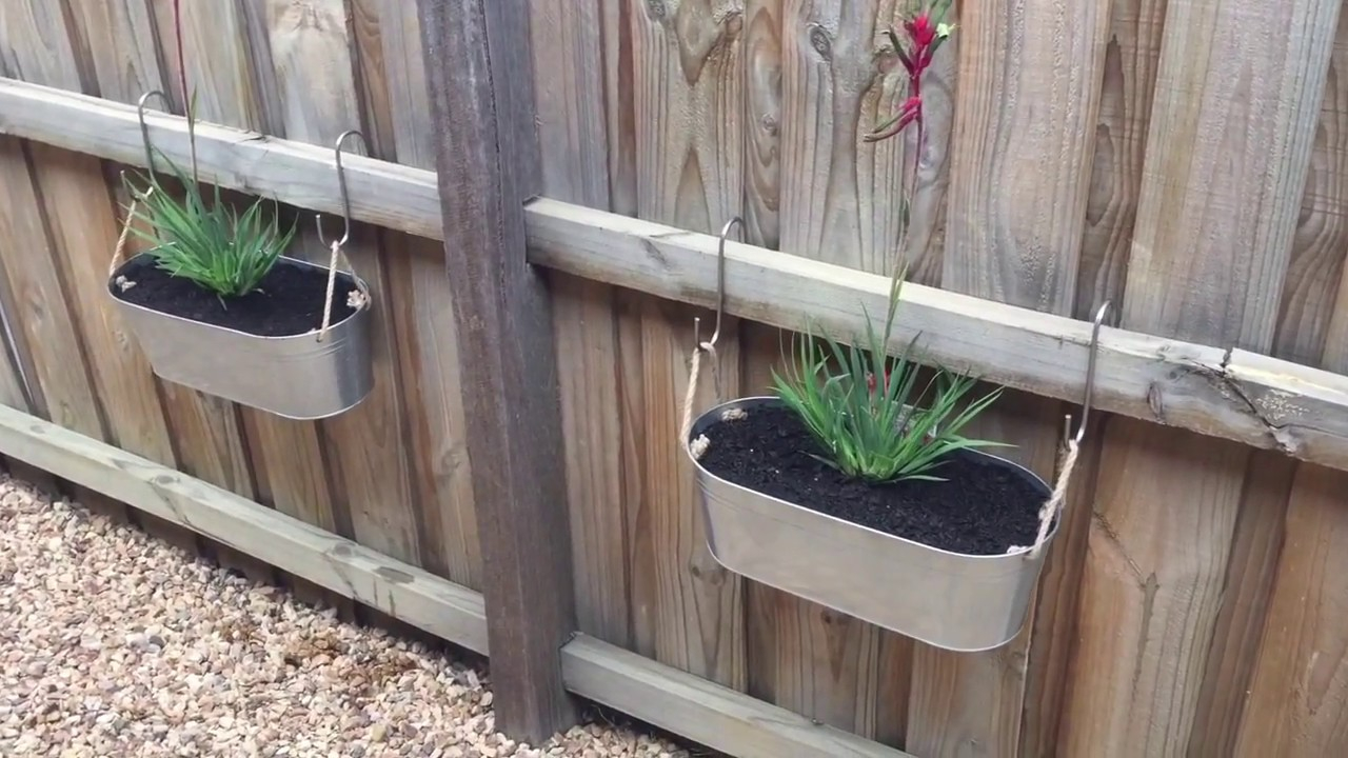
Camera-to-green spiky plant at (877, 403) range? Tell me briefly. Around 2.12 meters.
From this vantage point, how far off is the metal s-hook at (1089, 374)? Tell me briefly. Roughly 2.04 meters from the viewpoint.
What's the distance from my viewpoint to the oval metal planter at (867, 562)? Tell me briefly. 2.09 meters.
Depth estimate for the twisted rope at (1054, 498), please. Tell me briefly. Depth: 2.01 meters.
